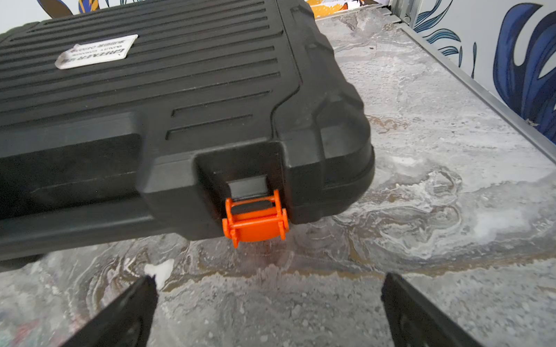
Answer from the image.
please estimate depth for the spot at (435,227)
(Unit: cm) 16.5 cm
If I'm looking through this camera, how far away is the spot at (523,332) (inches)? 5.2 in
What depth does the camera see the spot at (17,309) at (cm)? 16.1 cm
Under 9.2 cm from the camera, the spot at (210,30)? no
